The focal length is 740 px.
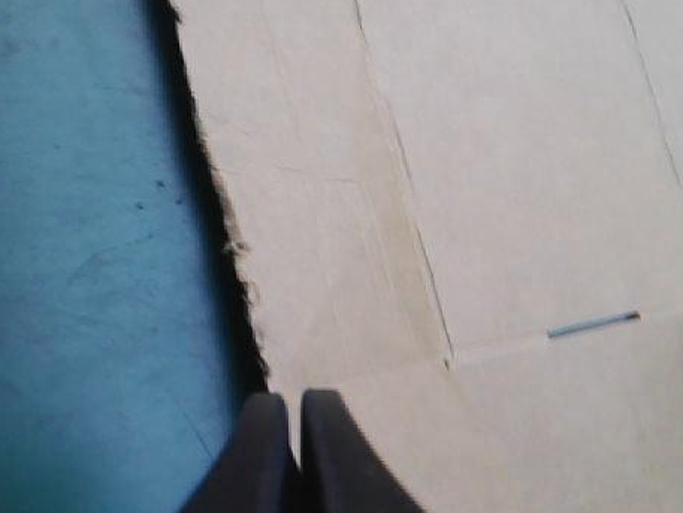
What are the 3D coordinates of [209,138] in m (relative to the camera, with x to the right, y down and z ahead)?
(-0.056, -0.050, 0.309)

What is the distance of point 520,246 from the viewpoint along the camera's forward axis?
14.42 inches

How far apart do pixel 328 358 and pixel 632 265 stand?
0.586 ft

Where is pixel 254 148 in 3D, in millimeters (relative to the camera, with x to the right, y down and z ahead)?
(-38, -47, 317)

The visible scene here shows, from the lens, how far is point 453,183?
358mm

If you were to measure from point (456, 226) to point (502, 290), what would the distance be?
1.48 inches

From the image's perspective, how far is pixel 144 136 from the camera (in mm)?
299

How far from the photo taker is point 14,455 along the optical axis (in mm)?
251

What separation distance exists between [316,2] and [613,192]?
18.1 cm

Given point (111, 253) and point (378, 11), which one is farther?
point (378, 11)

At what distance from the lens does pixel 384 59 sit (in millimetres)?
358

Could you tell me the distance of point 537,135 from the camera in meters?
0.38

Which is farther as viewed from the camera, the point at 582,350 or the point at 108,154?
the point at 582,350

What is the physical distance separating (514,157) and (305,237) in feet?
0.41

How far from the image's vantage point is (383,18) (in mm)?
363

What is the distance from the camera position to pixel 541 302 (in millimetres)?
364

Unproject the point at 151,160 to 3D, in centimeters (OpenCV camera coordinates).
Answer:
(-7.8, -3.9, 29.8)

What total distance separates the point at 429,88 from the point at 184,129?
0.413 ft

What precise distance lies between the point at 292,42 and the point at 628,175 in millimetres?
192

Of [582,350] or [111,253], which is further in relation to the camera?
[582,350]

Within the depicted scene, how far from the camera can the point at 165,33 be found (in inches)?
12.36
